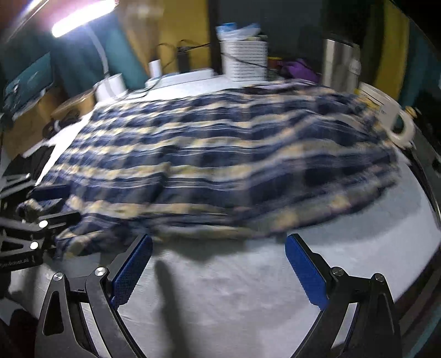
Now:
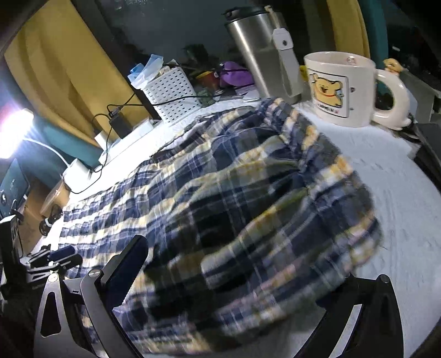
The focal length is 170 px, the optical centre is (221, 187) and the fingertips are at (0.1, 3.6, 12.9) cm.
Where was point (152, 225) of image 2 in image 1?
[260, 127]
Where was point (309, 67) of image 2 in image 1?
[363, 89]
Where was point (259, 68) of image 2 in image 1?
[331, 75]
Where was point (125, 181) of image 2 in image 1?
[208, 96]
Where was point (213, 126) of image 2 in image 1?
[314, 90]
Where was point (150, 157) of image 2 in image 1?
[242, 87]
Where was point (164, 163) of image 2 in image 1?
[256, 96]
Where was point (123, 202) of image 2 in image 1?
[210, 109]
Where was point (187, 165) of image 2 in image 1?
[294, 102]
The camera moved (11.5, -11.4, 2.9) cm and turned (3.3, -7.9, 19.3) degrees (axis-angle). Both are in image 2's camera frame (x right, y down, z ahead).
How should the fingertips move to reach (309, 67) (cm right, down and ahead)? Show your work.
Same point in image 1: (363, 89)
Lens distortion: too large to triangulate
Depth by eye ~ 13.9 cm
Right of the camera ~ 10.1 cm
Down from the camera ~ -13.7 cm
From the fingertips = (right, down, depth) - fingertips = (10.1, -13.7, 13.9) - (0.1, 3.6, 12.9) = (10.0, -17.3, 1.0) cm
Is that point where the fingertips would close? no
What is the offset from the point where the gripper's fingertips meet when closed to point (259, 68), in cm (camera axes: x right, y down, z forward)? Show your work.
Same point in image 1: (331, 75)
Lens distortion: too large to triangulate
Depth by eye ~ 19.0 cm
Right of the camera ~ 5.4 cm
Down from the camera ~ -16.5 cm
From the fingertips = (right, down, depth) - fingertips = (5.4, -16.5, 19.0) - (0.1, 3.6, 12.9) = (5.3, -20.1, 6.1) cm
Is that point where the fingertips would close? no
